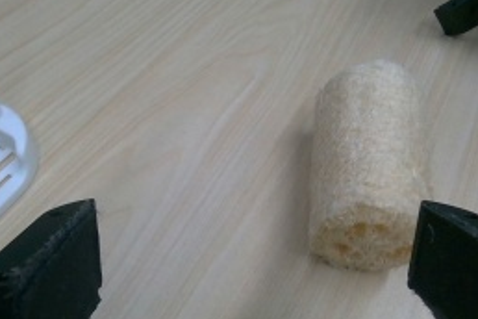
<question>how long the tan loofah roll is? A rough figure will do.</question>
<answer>~89 millimetres</answer>
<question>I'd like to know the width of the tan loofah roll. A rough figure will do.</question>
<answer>~42 millimetres</answer>
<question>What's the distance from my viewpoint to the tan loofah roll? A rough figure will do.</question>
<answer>~143 millimetres</answer>
